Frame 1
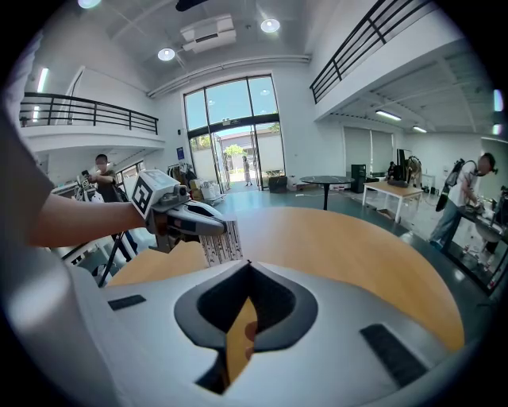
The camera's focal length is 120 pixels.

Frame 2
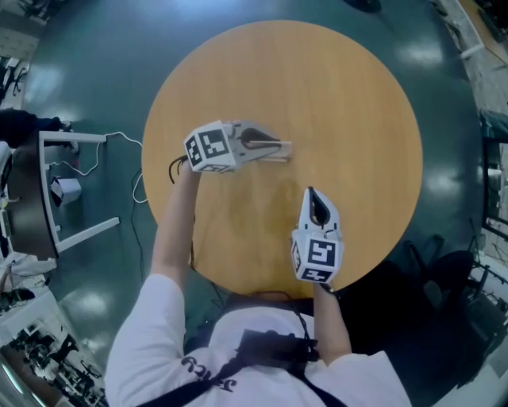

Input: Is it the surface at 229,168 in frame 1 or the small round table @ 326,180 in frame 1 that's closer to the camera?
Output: The small round table @ 326,180 in frame 1.
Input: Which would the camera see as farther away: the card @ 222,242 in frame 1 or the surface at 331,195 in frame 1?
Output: The surface at 331,195 in frame 1.
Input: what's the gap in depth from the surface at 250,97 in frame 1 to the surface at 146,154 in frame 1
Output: 0.55 metres.
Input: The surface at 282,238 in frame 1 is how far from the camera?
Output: 0.40 metres.
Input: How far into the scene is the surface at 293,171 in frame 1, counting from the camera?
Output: 3.80 metres.
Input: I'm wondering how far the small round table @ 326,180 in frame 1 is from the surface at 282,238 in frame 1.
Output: 1.37 metres.
